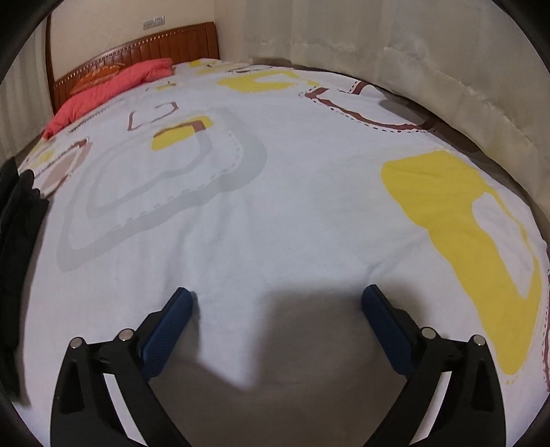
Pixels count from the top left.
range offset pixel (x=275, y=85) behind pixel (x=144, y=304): 11.5 in.
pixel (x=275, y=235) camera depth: 5.6 in.
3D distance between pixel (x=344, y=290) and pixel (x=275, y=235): 2.3 in.
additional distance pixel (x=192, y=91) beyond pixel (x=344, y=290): 11.8 in.
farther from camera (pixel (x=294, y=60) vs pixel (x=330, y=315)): Pixel (x=294, y=60).
